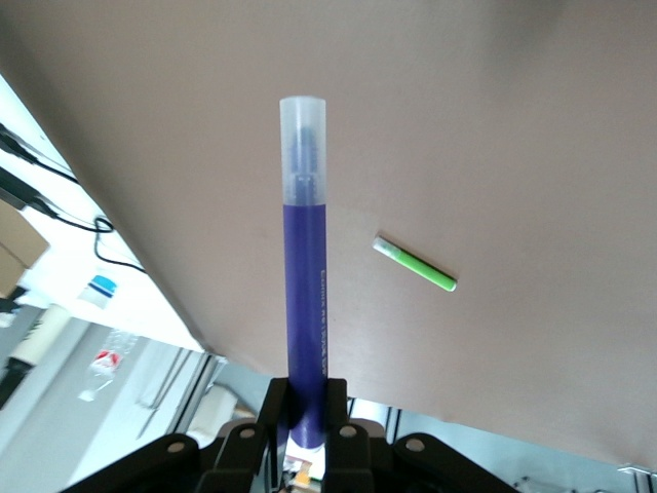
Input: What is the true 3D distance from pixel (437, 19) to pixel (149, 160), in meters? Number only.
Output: 0.382
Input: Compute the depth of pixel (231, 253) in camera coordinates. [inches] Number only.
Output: 25.1
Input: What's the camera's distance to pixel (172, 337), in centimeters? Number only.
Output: 111.0
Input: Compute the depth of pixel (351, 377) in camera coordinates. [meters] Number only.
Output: 0.975
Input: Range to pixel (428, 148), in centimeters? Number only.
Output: 37.5
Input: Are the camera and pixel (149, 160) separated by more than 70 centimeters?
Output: nope
